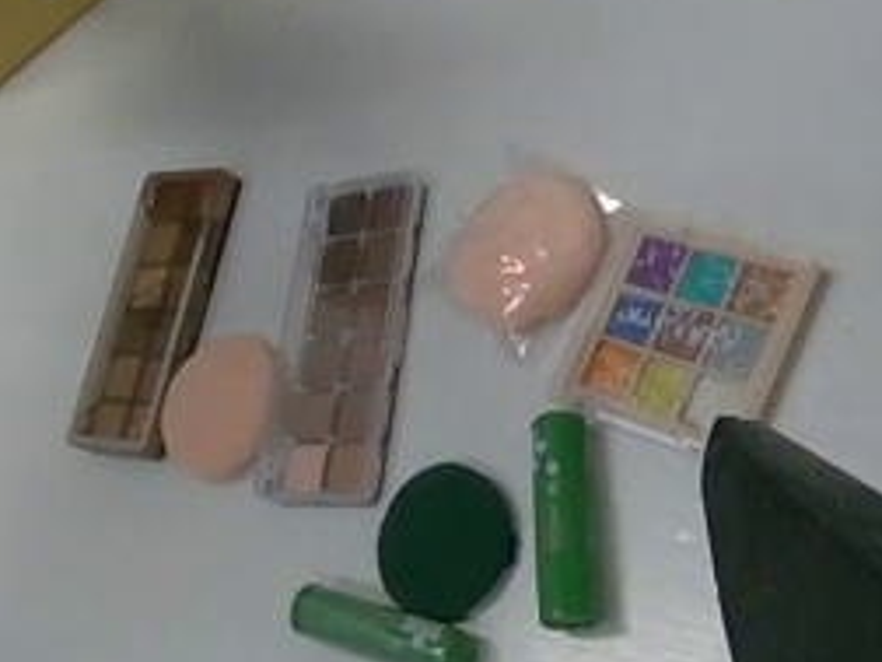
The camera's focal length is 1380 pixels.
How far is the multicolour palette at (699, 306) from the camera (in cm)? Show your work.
True size ≈ 6.9 cm
Endpoints: (651, 436), (726, 236)
Apparent size = √((726 - 651)² + (436 - 236)²) = 214 px
Depth = focal length · true size / apparent size = 1380 · 6.9 / 214 = 44.5 cm
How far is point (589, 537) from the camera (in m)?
0.425
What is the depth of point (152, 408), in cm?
57.0
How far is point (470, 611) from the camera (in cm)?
44.7
